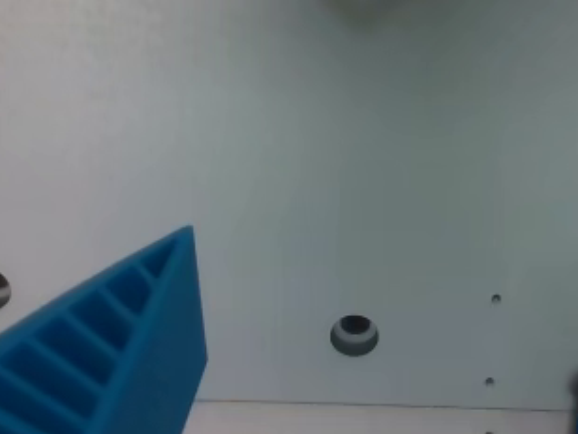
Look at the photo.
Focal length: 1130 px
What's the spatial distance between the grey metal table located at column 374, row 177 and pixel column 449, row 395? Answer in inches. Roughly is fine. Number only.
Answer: 4
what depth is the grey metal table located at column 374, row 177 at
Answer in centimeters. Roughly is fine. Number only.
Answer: 41
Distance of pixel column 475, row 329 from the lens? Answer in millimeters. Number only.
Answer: 428
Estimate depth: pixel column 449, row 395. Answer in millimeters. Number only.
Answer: 440
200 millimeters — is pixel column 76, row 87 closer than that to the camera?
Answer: no
